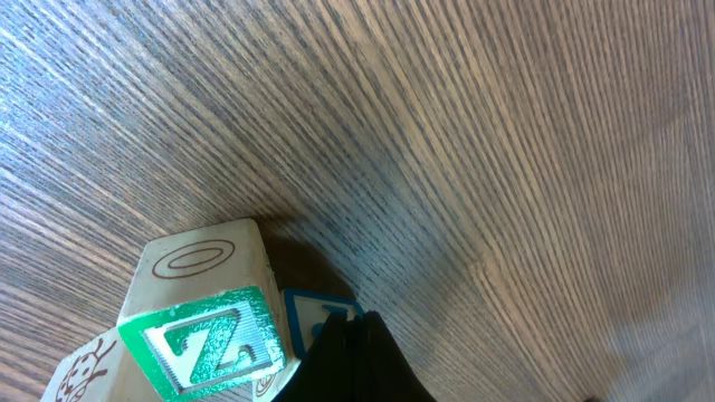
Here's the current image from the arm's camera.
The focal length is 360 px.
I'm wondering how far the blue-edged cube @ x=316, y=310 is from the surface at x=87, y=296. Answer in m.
The vector from the surface at x=87, y=296 to the blue-edged cube @ x=316, y=310 has a length of 0.06m.
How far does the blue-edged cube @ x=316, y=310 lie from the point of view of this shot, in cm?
In camera coordinates, the blue-edged cube @ x=316, y=310 has a depth of 11cm.
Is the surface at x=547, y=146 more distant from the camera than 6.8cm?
Yes
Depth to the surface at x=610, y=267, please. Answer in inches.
Along the camera's viewing axis, the surface at x=610, y=267 is 7in out.
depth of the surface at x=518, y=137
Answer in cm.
The distance from the camera to the surface at x=518, y=137 is 12cm.
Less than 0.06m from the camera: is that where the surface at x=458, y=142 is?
No
